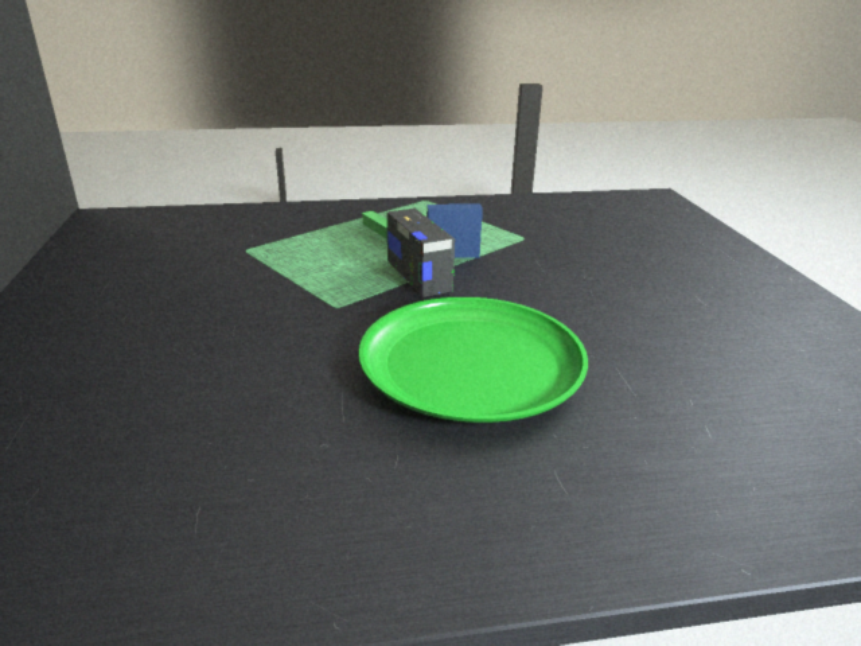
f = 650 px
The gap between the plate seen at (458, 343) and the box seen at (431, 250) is 4.8 centimetres.
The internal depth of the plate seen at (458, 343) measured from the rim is 1.7 centimetres.
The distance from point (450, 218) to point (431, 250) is 12.5 centimetres.
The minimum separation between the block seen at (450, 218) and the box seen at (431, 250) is 1.4 centimetres.
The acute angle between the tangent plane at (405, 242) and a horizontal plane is 90 degrees.
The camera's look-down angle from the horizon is 29 degrees.
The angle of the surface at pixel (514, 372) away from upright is 90 degrees.
